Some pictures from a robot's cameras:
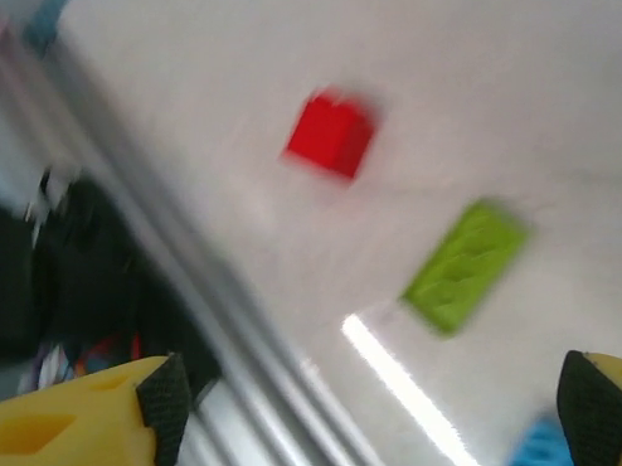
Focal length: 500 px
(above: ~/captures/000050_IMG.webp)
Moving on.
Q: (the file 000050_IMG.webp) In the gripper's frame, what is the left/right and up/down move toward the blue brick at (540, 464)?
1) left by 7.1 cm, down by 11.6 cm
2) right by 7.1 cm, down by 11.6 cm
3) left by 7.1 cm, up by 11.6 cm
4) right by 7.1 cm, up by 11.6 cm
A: 2) right by 7.1 cm, down by 11.6 cm
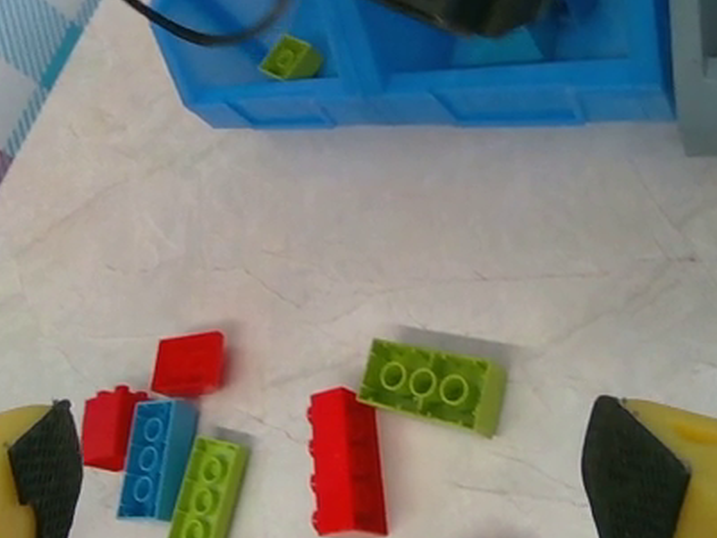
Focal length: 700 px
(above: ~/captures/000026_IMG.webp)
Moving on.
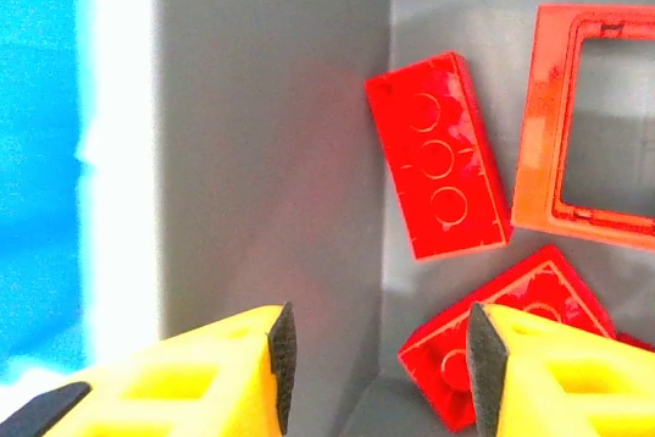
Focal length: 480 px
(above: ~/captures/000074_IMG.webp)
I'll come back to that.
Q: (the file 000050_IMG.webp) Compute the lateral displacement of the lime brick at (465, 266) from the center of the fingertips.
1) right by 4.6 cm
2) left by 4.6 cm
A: 1) right by 4.6 cm
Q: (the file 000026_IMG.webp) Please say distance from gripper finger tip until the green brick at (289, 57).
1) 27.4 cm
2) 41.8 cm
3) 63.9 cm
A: 2) 41.8 cm
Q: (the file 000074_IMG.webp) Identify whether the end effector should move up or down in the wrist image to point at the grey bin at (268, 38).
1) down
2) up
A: 2) up
